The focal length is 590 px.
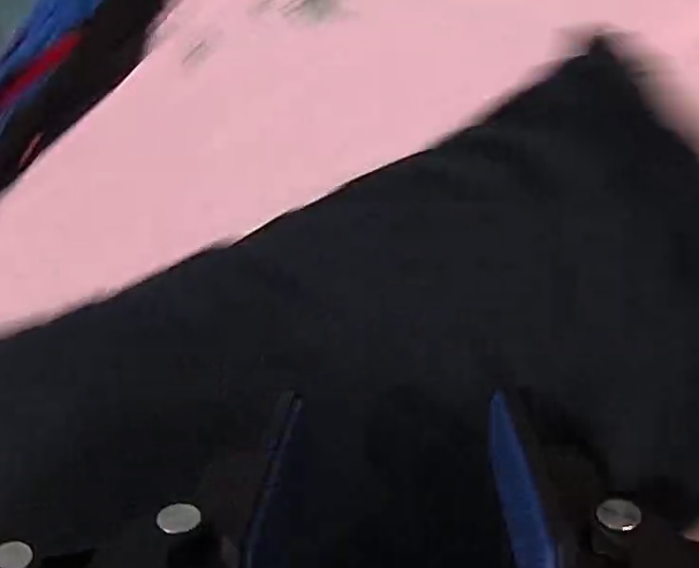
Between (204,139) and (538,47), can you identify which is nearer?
(538,47)

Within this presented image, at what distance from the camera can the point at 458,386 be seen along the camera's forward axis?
13.6cm

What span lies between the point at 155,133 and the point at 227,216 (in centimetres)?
12.9

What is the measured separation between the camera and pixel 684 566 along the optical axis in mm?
59

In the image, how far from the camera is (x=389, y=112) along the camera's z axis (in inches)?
8.61

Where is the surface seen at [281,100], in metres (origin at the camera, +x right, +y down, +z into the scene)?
(-0.034, -0.088, 0.269)

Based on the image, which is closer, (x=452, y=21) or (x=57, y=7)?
(x=452, y=21)

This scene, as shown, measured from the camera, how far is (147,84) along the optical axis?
0.384 m

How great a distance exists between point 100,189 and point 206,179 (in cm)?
11.7

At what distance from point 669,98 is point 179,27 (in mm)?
366

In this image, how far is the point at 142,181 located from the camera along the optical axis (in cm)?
31.4

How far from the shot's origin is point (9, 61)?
1.452 ft

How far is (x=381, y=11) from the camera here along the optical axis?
0.261 metres

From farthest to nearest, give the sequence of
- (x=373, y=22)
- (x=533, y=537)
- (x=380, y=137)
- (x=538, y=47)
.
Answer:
1. (x=373, y=22)
2. (x=380, y=137)
3. (x=538, y=47)
4. (x=533, y=537)

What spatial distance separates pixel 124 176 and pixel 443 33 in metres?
0.210

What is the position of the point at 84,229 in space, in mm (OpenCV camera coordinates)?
(-165, -32, 333)

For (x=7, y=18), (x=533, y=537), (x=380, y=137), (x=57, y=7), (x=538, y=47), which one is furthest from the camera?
(x=7, y=18)

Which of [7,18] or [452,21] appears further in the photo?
[7,18]

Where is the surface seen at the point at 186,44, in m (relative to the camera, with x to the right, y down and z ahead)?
(-0.118, -0.167, 0.376)

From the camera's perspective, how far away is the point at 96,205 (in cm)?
33.8

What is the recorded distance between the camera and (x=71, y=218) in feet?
1.158

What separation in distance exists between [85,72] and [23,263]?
166mm

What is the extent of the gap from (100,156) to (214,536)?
1.172 feet
